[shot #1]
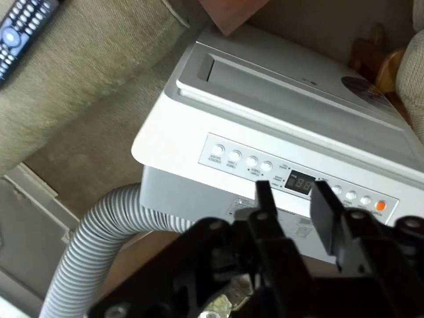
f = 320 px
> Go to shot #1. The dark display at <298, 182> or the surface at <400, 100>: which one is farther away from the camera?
surface at <400, 100>
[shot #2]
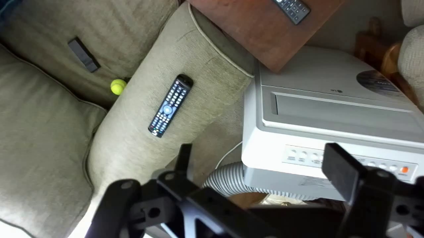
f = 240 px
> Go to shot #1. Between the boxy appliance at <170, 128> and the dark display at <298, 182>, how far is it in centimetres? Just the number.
20.2
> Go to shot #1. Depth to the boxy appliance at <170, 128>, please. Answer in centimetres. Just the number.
44.4
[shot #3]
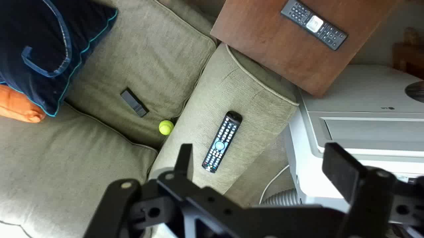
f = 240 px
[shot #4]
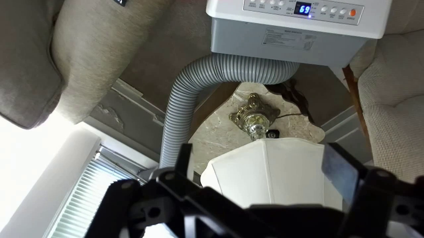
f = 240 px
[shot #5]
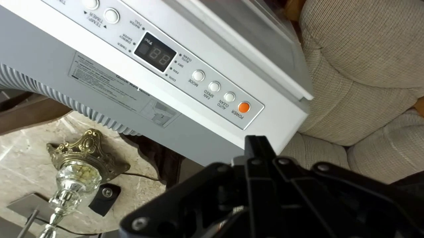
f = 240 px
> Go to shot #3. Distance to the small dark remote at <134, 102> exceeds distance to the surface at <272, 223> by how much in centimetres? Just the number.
91.2
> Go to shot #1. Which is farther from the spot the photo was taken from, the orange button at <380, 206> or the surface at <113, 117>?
surface at <113, 117>
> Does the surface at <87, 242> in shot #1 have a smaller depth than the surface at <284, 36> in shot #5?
No
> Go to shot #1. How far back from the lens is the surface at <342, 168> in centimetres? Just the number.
46.5
